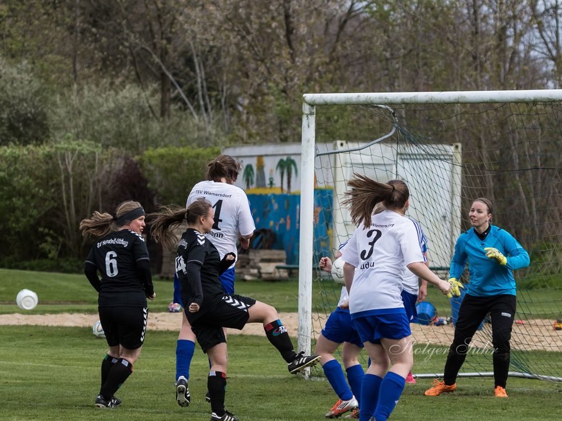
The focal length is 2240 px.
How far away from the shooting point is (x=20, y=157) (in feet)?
181

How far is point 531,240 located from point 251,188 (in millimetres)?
22589

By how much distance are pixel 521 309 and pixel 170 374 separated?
14.1 meters

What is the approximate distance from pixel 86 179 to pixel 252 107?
30.9 feet

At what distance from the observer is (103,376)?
1706 cm

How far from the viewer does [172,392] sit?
19064 millimetres

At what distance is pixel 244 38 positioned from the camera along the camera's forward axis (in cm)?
6524

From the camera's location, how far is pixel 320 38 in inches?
2494

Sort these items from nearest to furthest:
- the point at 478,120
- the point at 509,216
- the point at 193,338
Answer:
the point at 193,338 < the point at 509,216 < the point at 478,120

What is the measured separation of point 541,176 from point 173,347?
5326mm

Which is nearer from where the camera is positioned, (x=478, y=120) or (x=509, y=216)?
(x=509, y=216)

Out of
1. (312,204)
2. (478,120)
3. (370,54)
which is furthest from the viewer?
(370,54)

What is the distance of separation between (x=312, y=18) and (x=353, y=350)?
4711cm

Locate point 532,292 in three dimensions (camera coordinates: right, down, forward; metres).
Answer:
(3.93, 1.28, 35.15)

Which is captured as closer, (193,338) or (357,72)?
(193,338)

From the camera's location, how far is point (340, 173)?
44031mm

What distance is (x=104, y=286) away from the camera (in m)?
16.6

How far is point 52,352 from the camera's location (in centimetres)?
2592

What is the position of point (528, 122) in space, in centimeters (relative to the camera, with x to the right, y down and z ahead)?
(364, -130, 3298)

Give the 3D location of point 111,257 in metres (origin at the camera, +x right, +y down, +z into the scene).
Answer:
(-1.25, 0.35, 16.48)

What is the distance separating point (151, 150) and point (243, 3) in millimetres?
12269

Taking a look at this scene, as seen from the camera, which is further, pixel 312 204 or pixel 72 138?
pixel 72 138

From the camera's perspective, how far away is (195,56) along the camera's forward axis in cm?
7596
